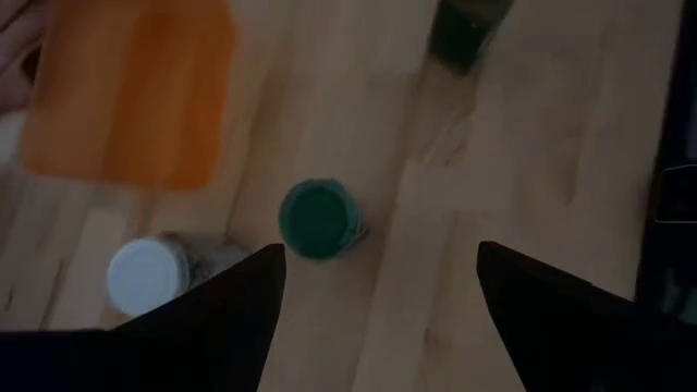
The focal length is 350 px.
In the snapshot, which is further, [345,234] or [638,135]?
[638,135]

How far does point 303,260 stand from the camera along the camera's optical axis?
29.9 centimetres

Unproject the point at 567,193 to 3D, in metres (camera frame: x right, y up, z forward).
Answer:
(0.178, 0.005, 0.287)

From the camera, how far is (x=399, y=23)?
31.7 cm

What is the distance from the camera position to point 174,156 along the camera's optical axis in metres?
0.32

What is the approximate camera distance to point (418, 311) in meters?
0.29

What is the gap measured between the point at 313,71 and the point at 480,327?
0.856 feet

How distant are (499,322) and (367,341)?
0.693 ft

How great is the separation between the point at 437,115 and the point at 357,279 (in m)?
0.15

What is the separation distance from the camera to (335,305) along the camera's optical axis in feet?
0.96

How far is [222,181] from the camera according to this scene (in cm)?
31.4

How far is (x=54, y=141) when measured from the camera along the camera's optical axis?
1.089 ft

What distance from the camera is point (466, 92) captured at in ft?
1.00

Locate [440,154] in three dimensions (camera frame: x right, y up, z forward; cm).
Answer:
(7.6, 3.8, 30.0)

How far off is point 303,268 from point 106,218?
0.622ft

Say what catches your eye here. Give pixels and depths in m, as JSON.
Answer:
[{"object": "green-capped jar", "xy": [318, 218], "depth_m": 0.194}]

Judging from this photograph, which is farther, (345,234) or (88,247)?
(88,247)
